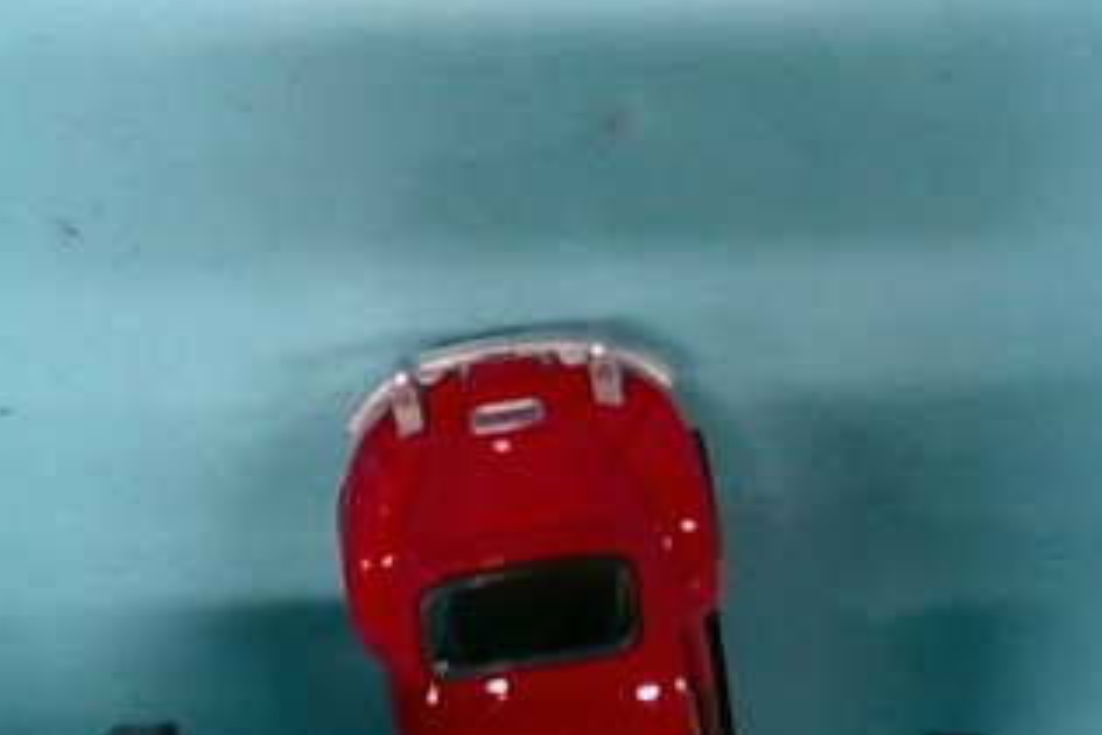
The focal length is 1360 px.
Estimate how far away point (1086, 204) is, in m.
0.177
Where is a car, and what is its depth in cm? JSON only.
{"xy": [530, 526], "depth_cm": 15.3}
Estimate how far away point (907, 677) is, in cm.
19.6
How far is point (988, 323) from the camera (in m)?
0.181
